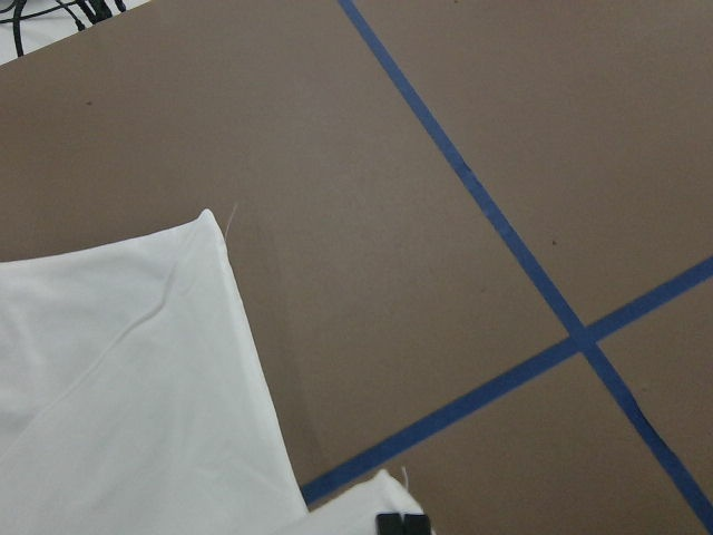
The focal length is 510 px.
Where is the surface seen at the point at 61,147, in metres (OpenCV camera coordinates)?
(-0.219, -0.087, 0.380)

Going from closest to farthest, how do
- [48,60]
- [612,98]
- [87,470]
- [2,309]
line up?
[87,470]
[2,309]
[612,98]
[48,60]

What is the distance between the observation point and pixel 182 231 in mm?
337

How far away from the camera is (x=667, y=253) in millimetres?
312

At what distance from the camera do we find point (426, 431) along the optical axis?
28.2cm

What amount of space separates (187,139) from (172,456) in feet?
0.71

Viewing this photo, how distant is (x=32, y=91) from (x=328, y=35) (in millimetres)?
237

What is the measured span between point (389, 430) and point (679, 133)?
274 millimetres

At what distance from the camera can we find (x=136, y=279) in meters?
0.33

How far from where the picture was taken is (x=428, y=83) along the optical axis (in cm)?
37.8

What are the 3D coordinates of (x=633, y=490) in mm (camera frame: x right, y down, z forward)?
(141, 115, 263)

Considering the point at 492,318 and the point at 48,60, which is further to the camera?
the point at 48,60

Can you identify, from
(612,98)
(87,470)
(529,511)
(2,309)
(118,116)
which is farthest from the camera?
(118,116)

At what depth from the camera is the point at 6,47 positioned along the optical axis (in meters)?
0.57

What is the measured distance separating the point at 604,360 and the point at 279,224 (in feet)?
0.70

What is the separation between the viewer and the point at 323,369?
11.82 inches

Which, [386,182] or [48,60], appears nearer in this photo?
[386,182]

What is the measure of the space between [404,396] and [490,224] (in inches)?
4.79

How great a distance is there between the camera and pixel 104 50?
416 mm

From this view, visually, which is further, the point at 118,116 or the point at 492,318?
the point at 118,116

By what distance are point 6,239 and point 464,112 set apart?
32.9 centimetres

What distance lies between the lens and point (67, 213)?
0.36 m

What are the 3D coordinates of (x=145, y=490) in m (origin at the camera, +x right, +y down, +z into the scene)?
(-0.114, 0.120, 0.275)
